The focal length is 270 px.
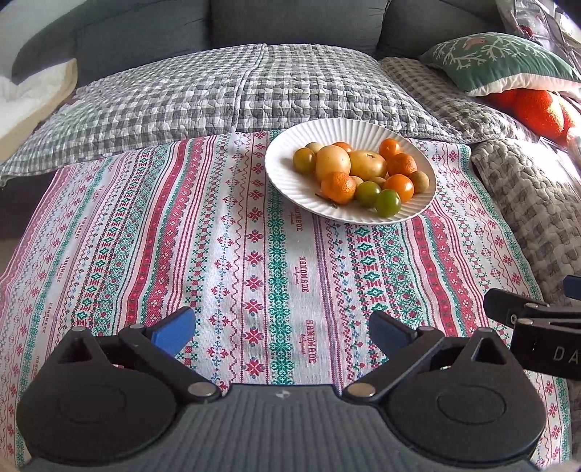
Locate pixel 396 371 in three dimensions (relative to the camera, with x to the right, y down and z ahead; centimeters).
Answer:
(3.3, 3.5, 6.7)

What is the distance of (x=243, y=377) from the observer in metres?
0.204

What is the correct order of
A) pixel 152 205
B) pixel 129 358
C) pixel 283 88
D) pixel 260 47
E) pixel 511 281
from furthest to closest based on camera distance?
1. pixel 260 47
2. pixel 283 88
3. pixel 152 205
4. pixel 511 281
5. pixel 129 358

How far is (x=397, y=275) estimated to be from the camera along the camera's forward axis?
0.257 metres

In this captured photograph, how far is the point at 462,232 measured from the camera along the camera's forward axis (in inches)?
10.80

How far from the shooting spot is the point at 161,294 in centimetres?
24.6

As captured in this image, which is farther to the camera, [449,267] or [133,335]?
[449,267]

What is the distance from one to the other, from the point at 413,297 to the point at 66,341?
10.53 inches

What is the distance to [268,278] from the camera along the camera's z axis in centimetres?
26.4

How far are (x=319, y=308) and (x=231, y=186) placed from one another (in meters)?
0.185

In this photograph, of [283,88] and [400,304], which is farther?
[283,88]

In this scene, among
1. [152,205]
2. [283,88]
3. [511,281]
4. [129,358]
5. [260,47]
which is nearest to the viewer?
[129,358]

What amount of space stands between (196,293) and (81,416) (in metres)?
0.206

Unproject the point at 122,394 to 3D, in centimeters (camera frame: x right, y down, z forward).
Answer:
(-4.0, 3.6, 5.1)

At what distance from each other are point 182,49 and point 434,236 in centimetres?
92.1

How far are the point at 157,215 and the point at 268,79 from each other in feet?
1.074

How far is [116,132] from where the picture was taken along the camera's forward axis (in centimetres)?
39.9

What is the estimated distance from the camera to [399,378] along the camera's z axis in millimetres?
64

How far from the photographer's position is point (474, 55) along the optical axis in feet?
1.151

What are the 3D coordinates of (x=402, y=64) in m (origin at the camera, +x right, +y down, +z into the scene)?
(0.357, -0.548, 0.609)

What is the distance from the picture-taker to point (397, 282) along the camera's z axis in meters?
0.253

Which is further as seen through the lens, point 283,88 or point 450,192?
point 283,88

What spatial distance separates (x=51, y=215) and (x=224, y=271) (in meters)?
0.359
